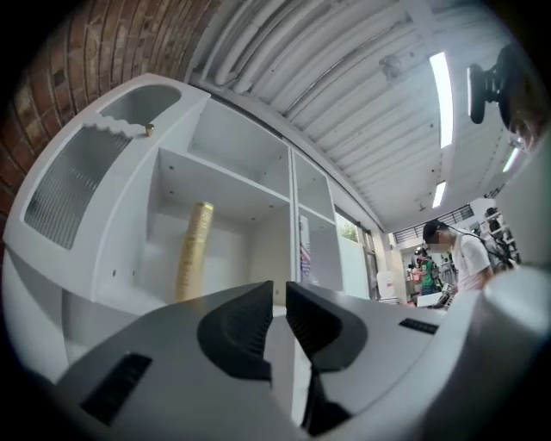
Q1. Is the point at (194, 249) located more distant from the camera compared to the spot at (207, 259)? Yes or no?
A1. No

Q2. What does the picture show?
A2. A fisheye view of a gripper in front of a white shelving unit holding a gold cylinder, with a person in a cap in the room to the right.

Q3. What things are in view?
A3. A black-tipped gripper, a white cabinet with shelves, a gold cylinder, a brick wall, ceiling lights, pipes and a person in a cap.

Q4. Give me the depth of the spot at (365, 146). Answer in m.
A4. Roughly 1.48 m

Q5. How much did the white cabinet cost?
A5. The photo can't tell me that.

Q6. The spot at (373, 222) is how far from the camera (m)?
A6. Roughly 3.08 m

